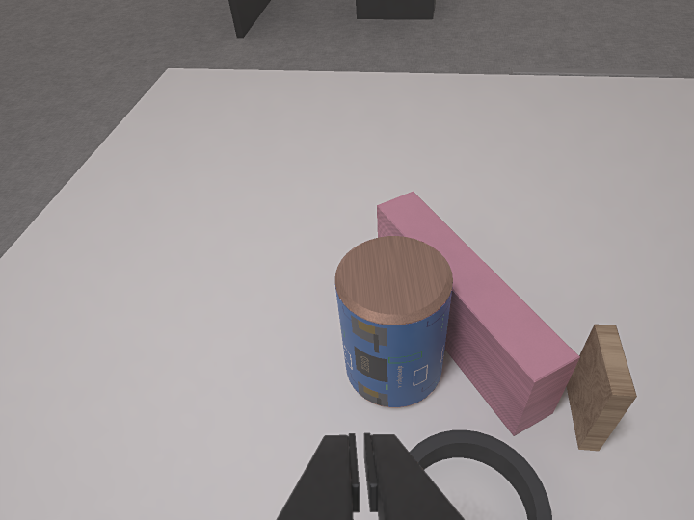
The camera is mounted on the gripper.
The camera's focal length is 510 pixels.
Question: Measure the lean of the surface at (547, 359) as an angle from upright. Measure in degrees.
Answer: Roughly 90 deg.

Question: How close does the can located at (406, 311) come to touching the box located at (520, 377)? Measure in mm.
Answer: Roughly 6 mm.

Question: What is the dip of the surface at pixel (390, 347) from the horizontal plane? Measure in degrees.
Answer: Roughly 90 deg.

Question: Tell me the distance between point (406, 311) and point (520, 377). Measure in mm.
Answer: Roughly 85 mm.

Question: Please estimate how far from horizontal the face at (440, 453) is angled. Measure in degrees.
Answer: Roughly 90 deg.

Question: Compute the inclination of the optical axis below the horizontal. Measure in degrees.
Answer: Roughly 46 deg.

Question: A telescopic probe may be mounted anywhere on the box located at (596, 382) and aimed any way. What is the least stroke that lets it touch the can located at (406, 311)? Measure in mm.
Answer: Roughly 90 mm.

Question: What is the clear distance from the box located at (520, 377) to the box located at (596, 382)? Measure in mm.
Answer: Roughly 13 mm.

